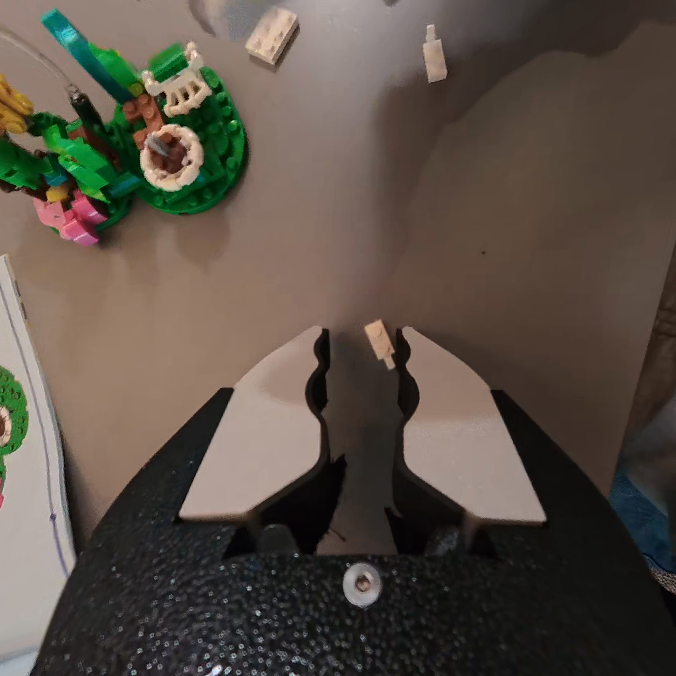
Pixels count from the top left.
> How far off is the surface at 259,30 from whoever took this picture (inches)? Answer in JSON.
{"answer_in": 6.8}
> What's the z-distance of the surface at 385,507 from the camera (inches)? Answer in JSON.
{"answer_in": 5.5}
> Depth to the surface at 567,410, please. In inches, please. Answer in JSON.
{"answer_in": 5.1}
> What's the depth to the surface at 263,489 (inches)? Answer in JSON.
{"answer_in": 2.6}
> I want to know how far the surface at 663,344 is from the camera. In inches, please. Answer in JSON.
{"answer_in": 7.0}
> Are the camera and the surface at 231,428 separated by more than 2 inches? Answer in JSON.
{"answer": true}
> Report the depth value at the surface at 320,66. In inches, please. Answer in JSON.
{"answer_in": 6.6}
